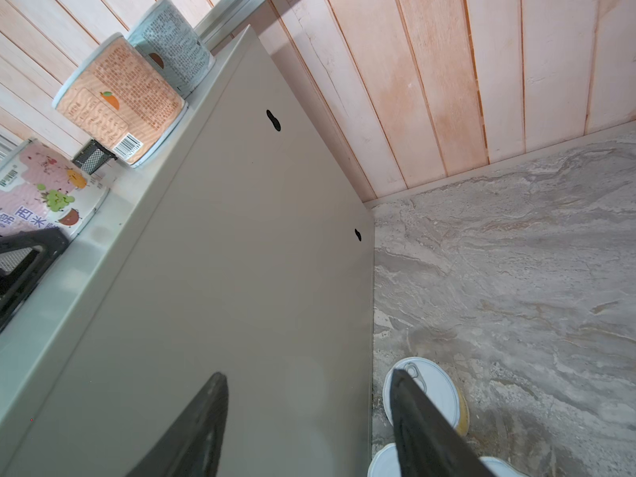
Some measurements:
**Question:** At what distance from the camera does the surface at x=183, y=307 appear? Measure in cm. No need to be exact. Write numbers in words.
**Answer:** Sixteen centimetres.

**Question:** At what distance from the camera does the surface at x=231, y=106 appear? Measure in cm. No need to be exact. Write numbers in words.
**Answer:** Twenty-three centimetres.

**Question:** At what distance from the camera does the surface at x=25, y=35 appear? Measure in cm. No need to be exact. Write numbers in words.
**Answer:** Forty-two centimetres.

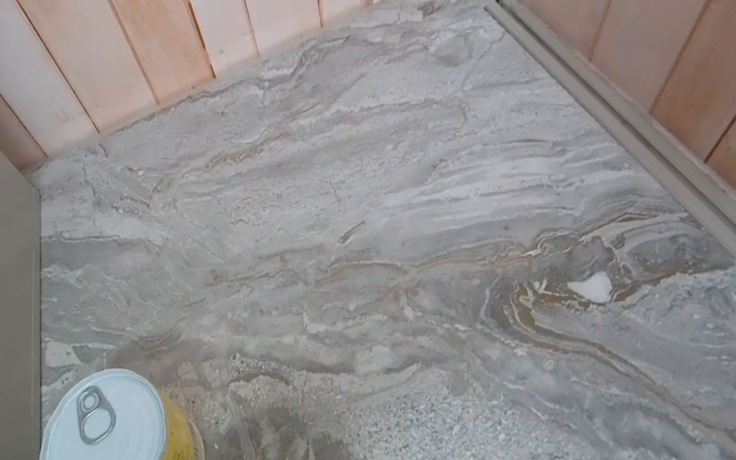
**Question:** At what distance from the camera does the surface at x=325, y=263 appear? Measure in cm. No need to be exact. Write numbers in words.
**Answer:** Thirty-five centimetres.

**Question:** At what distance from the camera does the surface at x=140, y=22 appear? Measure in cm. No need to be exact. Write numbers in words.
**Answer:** Forty-five centimetres.

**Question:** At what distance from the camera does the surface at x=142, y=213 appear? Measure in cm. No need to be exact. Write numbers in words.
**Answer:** Thirty-nine centimetres.

